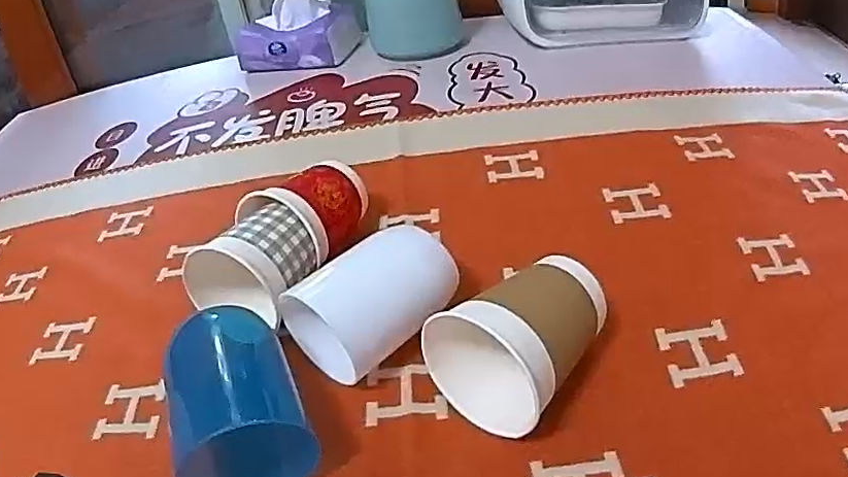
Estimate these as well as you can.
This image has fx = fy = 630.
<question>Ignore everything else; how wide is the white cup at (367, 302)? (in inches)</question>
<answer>2.4 inches</answer>
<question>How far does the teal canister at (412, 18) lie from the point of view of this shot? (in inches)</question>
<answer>26.0 inches</answer>
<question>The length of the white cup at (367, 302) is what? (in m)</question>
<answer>0.102 metres</answer>
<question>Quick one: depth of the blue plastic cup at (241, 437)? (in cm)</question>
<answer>28.5 centimetres</answer>
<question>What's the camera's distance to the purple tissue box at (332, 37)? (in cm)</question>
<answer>70.9 centimetres</answer>
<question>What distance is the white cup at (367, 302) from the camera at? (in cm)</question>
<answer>33.8 centimetres</answer>
